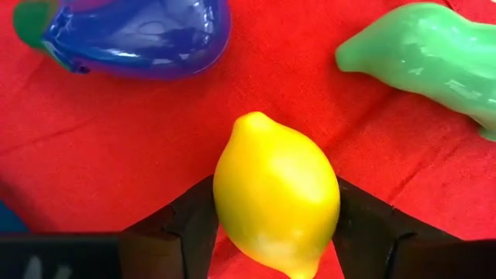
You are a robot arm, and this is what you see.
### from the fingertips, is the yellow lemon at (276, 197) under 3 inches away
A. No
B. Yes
B

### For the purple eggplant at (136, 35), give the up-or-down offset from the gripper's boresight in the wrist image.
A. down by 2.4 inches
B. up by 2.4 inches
B

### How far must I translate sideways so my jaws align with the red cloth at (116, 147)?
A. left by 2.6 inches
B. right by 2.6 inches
A

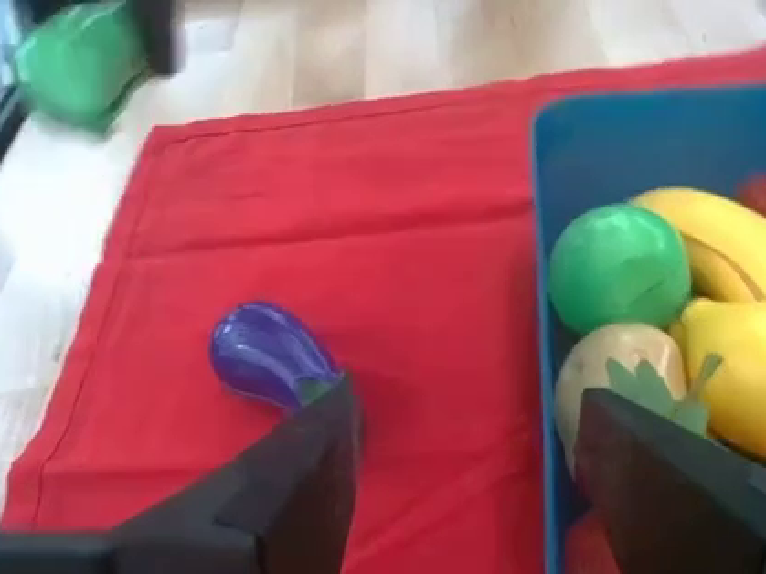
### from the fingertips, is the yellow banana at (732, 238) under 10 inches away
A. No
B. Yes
B

